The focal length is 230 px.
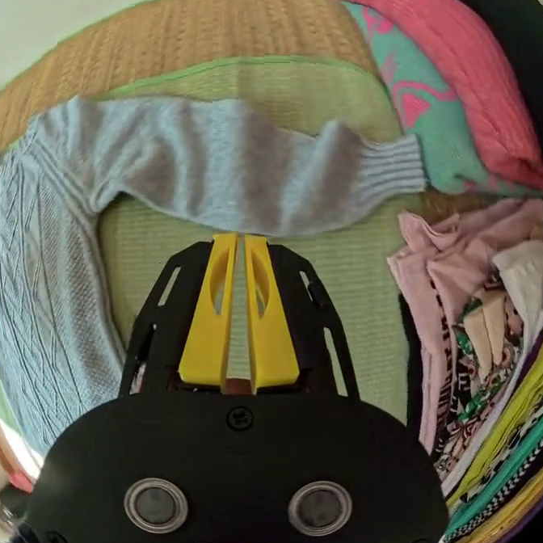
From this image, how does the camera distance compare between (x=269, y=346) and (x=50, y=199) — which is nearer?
(x=269, y=346)

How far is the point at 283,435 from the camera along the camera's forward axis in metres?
0.047

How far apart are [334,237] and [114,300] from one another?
0.314 metres

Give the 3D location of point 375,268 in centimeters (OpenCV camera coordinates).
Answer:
(13.2, -0.1, 27.5)

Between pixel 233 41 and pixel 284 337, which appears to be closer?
pixel 284 337

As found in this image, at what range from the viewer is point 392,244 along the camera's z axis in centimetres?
27.2

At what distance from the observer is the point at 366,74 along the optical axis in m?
0.250

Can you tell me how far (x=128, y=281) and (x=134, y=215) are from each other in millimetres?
93

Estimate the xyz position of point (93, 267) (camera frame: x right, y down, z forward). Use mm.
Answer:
(-253, 0, 261)

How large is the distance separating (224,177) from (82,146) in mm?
250

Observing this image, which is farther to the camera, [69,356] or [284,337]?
[69,356]

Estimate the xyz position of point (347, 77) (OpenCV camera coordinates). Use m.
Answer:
(0.124, -0.281, 0.251)

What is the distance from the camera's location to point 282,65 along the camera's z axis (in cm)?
24.9

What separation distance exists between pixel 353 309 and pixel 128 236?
31.5 cm

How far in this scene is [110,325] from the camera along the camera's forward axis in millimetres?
272

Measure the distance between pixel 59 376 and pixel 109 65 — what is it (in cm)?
59.7

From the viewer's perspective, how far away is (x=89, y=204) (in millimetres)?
250

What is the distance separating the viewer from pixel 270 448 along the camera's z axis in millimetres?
44

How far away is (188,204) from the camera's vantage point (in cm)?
26.3

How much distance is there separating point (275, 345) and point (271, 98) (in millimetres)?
315

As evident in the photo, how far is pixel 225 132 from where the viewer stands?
0.830 feet
